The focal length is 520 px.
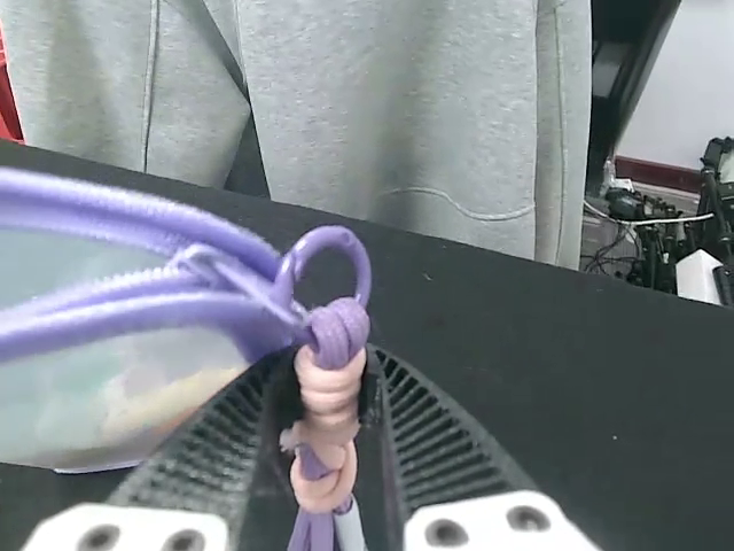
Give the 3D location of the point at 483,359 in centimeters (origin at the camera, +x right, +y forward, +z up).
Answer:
(6.9, 29.0, -5.1)

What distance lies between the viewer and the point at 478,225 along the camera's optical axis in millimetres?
561

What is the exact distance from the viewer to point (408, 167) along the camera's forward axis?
0.563 meters

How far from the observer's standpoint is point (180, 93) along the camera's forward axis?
21.52 inches

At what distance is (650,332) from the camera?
29.6 cm

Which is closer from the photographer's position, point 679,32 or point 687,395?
point 687,395

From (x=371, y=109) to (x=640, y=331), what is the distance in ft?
1.046

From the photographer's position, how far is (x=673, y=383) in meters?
0.277

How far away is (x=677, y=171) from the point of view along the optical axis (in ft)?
4.592

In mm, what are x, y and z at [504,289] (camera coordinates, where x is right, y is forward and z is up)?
(89, 320, -13)

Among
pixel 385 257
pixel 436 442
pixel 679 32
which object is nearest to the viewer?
pixel 436 442

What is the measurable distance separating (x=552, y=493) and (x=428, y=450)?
7.19 inches

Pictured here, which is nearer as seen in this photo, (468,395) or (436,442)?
(436,442)

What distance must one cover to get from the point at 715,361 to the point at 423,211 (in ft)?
1.121

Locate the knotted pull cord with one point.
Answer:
[329,392]

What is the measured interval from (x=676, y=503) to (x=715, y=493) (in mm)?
20

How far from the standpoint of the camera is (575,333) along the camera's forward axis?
298 mm

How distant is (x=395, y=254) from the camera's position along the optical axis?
13.46 inches
